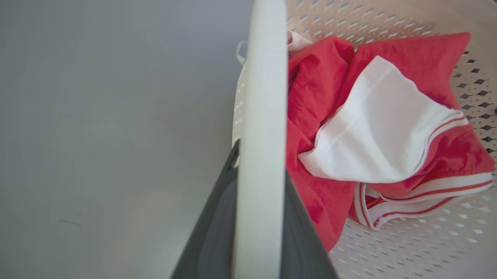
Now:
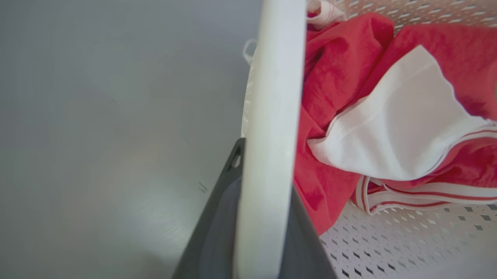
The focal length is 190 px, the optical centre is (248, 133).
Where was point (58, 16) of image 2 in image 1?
[45, 86]
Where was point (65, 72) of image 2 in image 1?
[59, 140]
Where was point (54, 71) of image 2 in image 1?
[48, 141]
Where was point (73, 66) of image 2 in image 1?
[66, 133]
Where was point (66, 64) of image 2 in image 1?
[59, 132]
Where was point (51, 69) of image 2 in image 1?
[45, 141]
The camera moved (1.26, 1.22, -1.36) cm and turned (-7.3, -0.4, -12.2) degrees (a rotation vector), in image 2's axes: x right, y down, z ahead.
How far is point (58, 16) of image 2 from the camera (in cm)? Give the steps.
Match in image 1: (45, 86)
Lens distortion: too large to triangulate
Depth by eye: about 25.1 cm
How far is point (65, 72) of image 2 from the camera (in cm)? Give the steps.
Match in image 1: (59, 140)
Lens distortion: too large to triangulate
Depth by eye: about 26.2 cm
